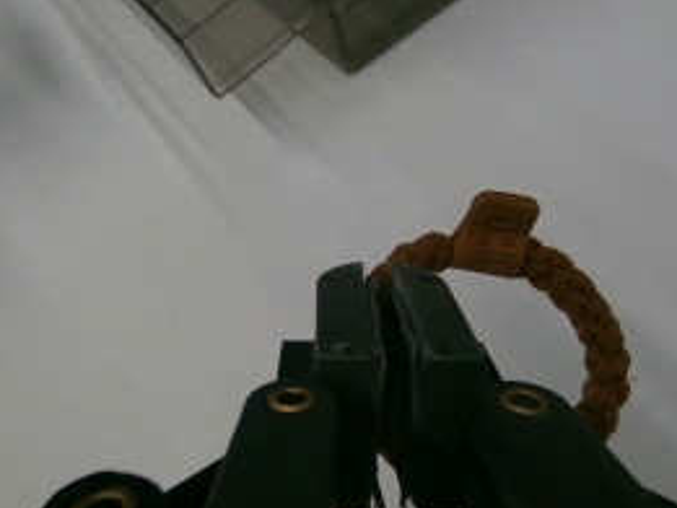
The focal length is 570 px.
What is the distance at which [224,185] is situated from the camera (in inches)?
10.03

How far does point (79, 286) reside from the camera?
245 mm

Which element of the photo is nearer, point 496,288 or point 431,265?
point 431,265

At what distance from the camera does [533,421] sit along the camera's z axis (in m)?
0.07

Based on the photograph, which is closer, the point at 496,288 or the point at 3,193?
the point at 496,288

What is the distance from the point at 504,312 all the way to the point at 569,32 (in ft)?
0.45

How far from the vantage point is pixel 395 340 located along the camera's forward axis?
85mm

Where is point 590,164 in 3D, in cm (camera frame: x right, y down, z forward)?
(9.6, -3.4, 21.9)

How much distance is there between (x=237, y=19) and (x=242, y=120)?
60mm

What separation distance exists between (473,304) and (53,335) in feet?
0.57

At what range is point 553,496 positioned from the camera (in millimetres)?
54

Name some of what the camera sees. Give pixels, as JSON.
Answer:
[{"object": "orange-brown braided bracelet", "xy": [561, 307]}]

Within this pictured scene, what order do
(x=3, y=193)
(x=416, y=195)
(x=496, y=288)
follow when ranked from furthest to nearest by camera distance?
(x=3, y=193), (x=416, y=195), (x=496, y=288)

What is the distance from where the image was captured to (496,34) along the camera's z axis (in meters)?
0.26

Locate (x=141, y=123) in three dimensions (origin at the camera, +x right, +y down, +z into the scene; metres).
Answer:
(-0.101, -0.067, 0.285)

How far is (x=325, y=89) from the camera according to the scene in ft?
0.88

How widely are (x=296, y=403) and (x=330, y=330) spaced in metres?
0.01

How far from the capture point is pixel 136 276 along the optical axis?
9.52 inches
